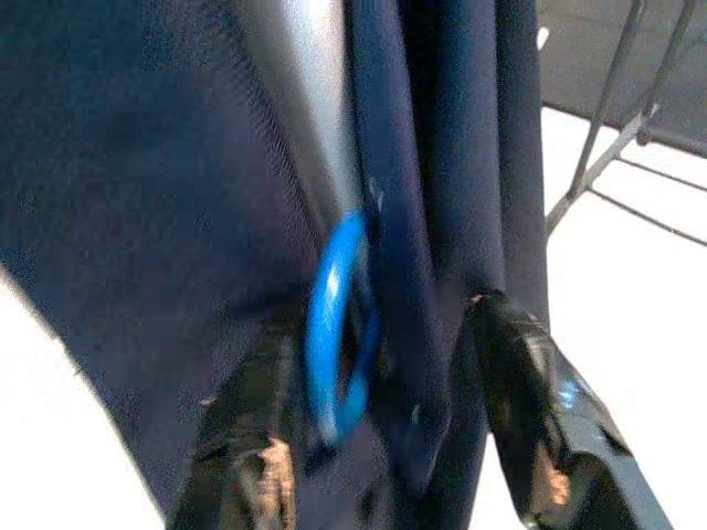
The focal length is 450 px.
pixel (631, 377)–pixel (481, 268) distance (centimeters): 78.5
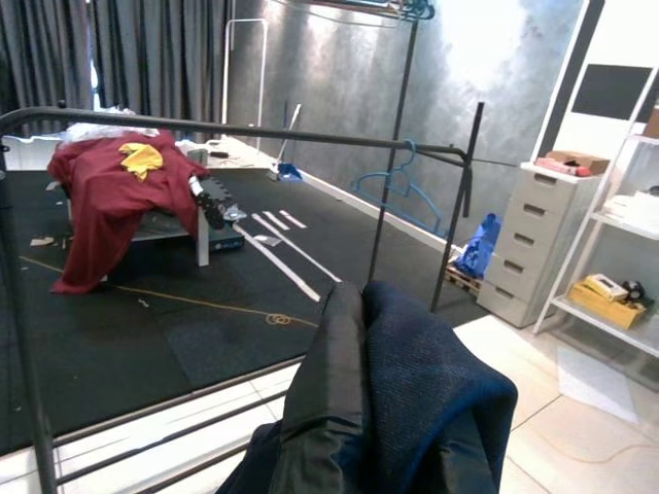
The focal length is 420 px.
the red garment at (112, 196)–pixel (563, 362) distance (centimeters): 195.6
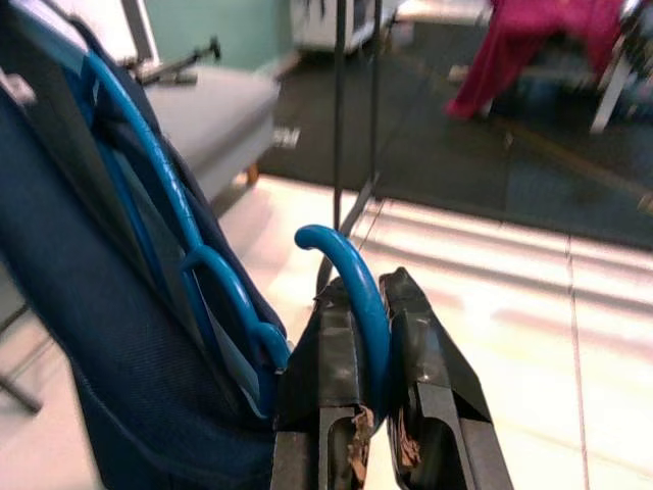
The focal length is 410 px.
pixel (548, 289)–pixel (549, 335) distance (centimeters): 12.9
